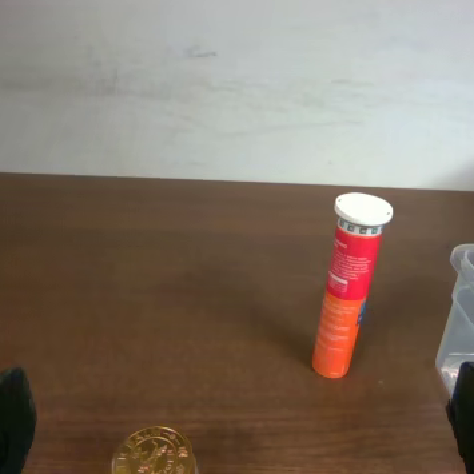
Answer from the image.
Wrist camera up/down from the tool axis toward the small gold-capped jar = down
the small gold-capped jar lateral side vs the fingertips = left
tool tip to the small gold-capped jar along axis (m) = 0.10
